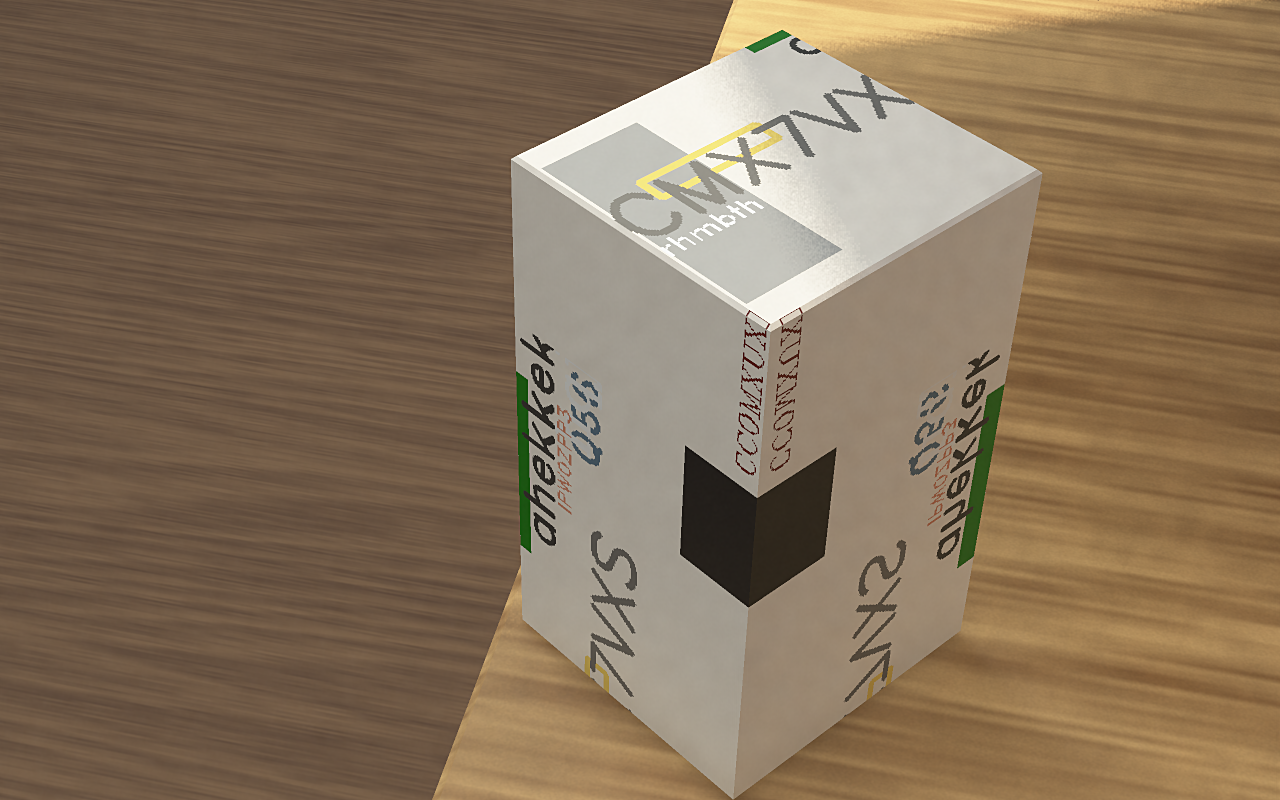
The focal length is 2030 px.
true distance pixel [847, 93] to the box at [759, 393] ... 0.076 m
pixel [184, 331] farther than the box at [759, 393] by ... 1.370 m
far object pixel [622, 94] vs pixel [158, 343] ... pixel [622, 94]
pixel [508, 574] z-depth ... 1.509 m
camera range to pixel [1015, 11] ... 0.667 m
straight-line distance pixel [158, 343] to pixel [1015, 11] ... 1.167 m
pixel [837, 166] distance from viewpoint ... 0.374 m
